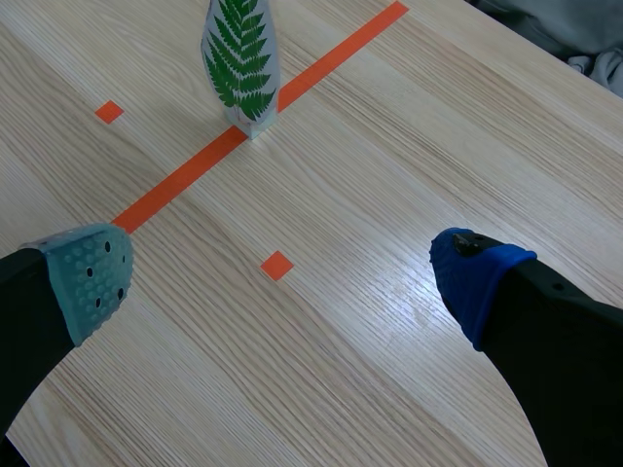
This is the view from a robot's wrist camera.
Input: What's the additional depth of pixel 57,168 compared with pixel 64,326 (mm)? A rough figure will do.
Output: ~240 millimetres
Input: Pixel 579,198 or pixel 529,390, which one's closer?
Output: pixel 529,390
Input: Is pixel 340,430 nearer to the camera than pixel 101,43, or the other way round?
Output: pixel 340,430
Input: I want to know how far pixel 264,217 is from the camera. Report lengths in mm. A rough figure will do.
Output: ~327 millimetres
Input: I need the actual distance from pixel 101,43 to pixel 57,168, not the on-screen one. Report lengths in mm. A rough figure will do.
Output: ~150 millimetres
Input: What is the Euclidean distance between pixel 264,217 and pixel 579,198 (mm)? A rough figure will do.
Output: ~298 millimetres
